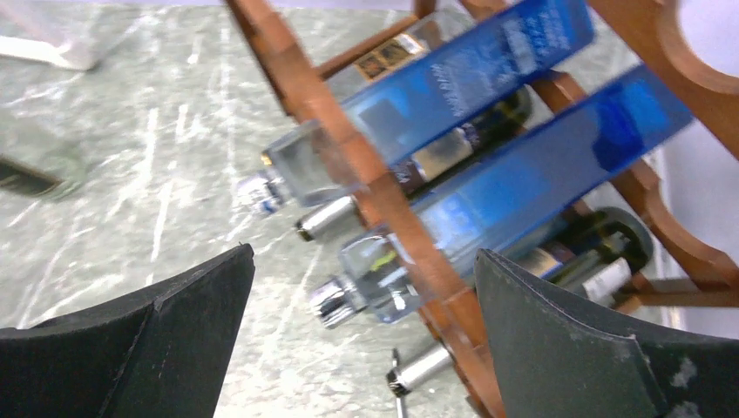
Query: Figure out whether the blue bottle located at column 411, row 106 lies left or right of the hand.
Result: Right
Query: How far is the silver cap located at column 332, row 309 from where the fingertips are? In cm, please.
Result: About 12.0 centimeters
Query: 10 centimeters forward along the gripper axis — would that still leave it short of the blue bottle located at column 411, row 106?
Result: Yes
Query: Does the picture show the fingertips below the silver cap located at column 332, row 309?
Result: No
